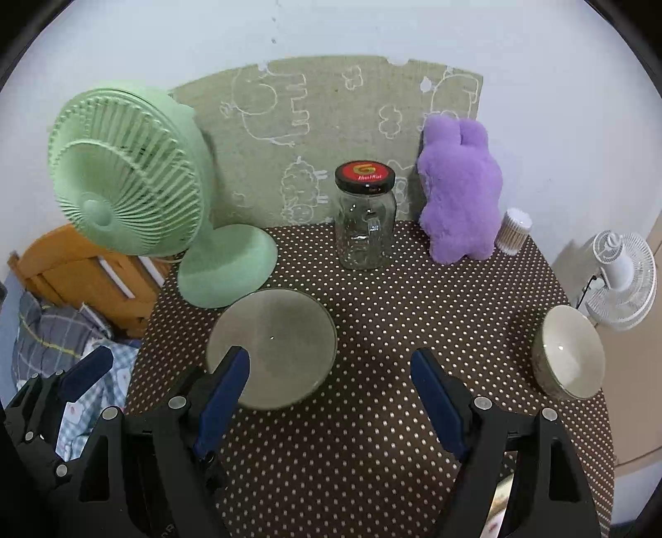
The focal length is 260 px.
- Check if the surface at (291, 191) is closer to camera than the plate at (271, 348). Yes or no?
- no
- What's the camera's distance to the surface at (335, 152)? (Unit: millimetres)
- The depth of the surface at (335, 152) is 352 mm.
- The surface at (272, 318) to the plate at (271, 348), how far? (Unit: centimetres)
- The 3D distance between the surface at (272, 318) and the plate at (271, 348) comes to 3.3 cm.
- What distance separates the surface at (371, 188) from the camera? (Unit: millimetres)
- The z-distance from the camera to the surface at (371, 188) is 262 mm.
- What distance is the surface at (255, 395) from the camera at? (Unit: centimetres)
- The distance between the lens and the surface at (255, 395) is 19.9 cm.
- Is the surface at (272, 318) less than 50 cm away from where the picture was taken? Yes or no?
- yes
